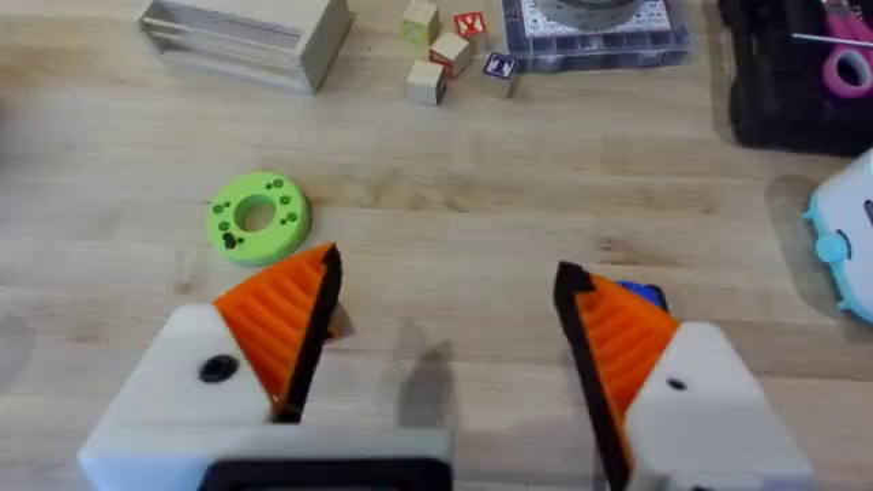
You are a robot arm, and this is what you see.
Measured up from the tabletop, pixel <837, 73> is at 64 millimeters.
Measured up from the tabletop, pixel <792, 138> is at 24 millimeters.
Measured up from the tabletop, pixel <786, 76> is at 63 millimeters.
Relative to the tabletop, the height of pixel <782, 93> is 61 millimeters.
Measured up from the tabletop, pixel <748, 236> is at 0 millimeters.
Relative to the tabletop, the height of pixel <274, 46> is 43 millimeters.
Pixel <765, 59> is 60 millimeters above the tabletop.
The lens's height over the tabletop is 419 millimeters.
